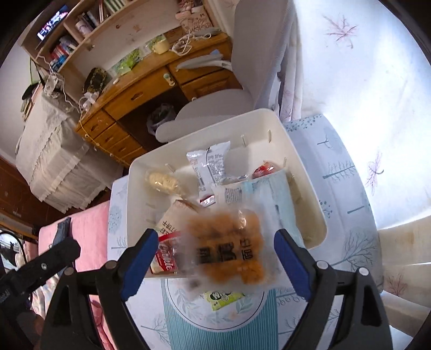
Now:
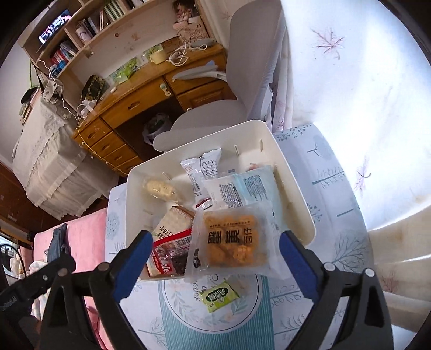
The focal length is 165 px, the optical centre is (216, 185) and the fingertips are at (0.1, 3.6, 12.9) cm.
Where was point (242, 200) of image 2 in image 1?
[248, 196]
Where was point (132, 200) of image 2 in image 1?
[134, 193]
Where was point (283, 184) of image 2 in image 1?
[294, 177]
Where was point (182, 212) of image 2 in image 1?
[186, 206]
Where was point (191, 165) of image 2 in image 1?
[197, 158]
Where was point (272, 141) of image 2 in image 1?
[282, 131]
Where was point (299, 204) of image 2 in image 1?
[310, 199]
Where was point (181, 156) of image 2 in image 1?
[185, 147]
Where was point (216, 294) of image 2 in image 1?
[221, 293]
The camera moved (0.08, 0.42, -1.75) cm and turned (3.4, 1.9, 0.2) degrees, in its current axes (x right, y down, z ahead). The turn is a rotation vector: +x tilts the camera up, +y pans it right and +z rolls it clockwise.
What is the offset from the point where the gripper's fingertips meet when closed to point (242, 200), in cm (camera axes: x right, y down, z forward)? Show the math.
Same point in image 1: (248, 196)
Lens distortion: small
Without the rotation = (248, 196) rotated by (-3.4, -1.9, -0.2) degrees = (243, 206)
Parallax in y = 206 - 200 = 6 px, too small to triangulate
Depth ≈ 25.0 cm
Right of the camera ≈ 4.1 cm
Down from the camera ≈ 2.3 cm
Offset = (right, down, depth) - fingertips = (4.1, 2.3, 25.0) - (0.1, 3.6, 12.9) = (4.0, -1.3, 12.1) cm
Between the fingers? no
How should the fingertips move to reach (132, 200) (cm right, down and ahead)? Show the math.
Same point in image 1: (134, 193)
Lens distortion: small
Without the rotation = (134, 193) rotated by (-3.4, -1.9, -0.2) degrees = (127, 203)
Parallax in x = 127 - 132 = -5 px, too small to triangulate
Depth ≈ 31.9 cm
Right of the camera ≈ -18.0 cm
Down from the camera ≈ 3.1 cm
Offset = (right, down, depth) - fingertips = (-18.0, 3.1, 31.9) - (0.1, 3.6, 12.9) = (-18.1, -0.5, 19.0) cm
Between the fingers? no
